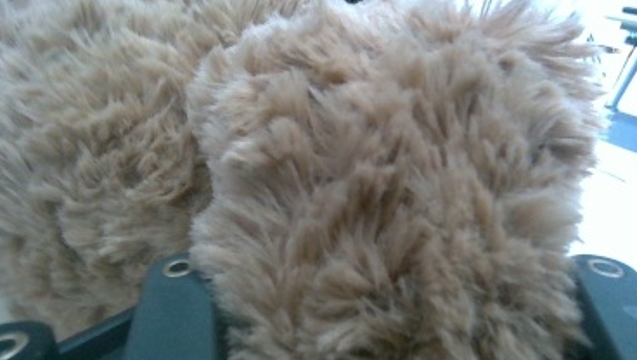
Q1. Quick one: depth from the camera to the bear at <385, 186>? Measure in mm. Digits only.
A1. 70

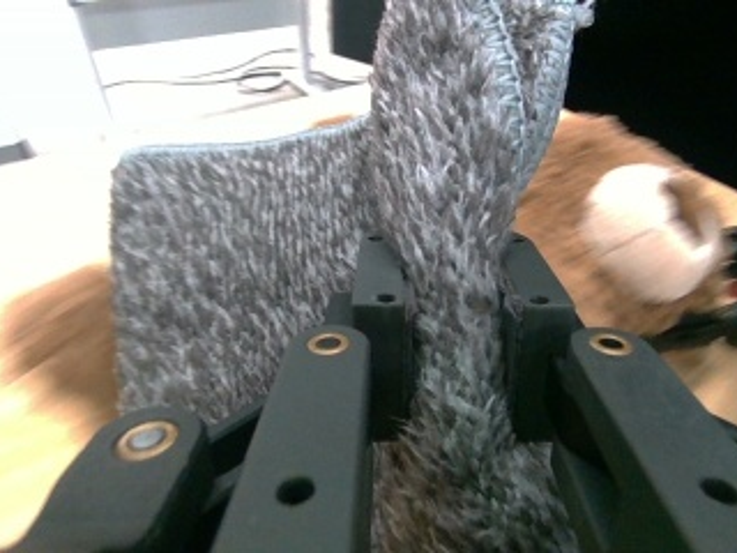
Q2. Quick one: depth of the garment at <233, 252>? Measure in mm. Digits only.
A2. 153

